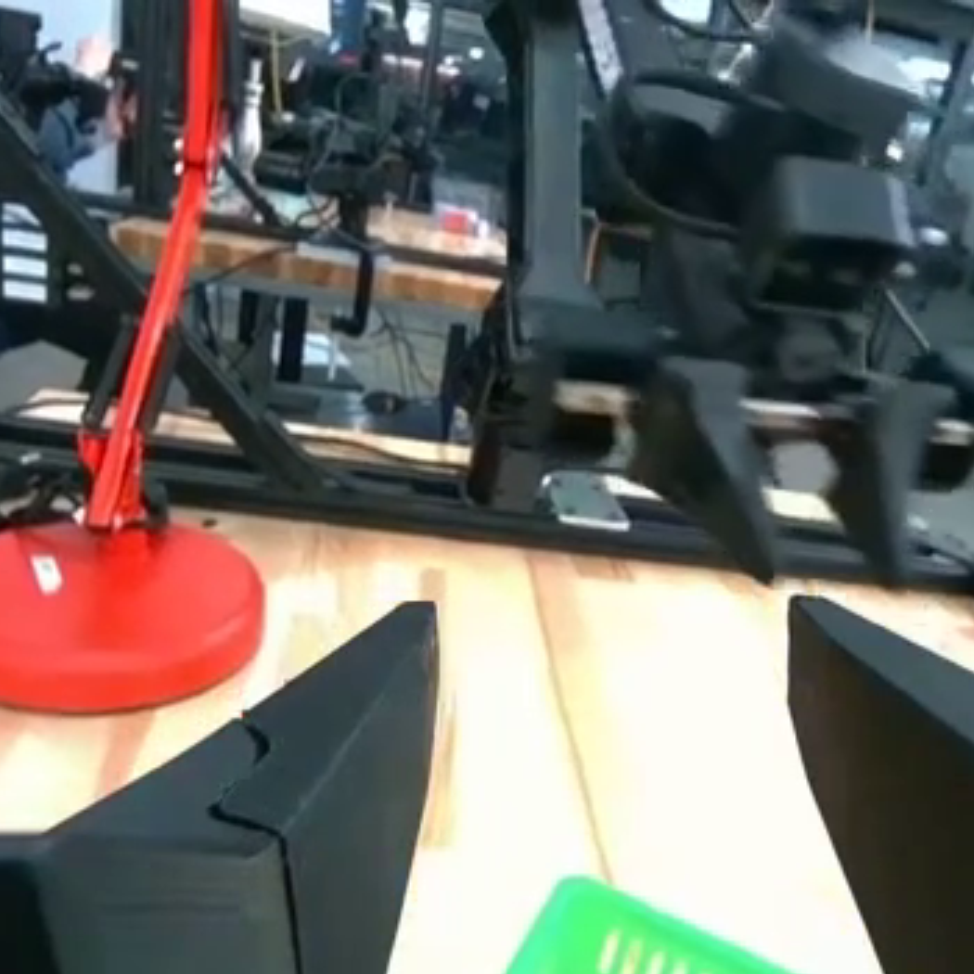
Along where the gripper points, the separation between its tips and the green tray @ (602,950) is 10.8cm.
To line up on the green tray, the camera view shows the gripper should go down.
